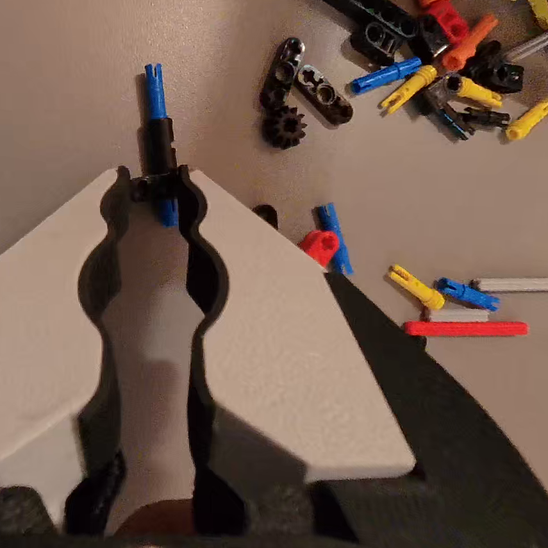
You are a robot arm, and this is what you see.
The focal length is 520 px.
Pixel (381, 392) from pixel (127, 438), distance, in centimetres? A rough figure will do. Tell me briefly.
Close to 10 centimeters.
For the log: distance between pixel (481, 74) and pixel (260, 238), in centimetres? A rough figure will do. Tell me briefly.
The distance is about 13 centimeters.
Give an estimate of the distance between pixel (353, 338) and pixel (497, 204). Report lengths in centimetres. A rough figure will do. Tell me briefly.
Close to 14 centimeters.
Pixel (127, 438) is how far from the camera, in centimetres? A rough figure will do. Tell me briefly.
About 16 centimeters.
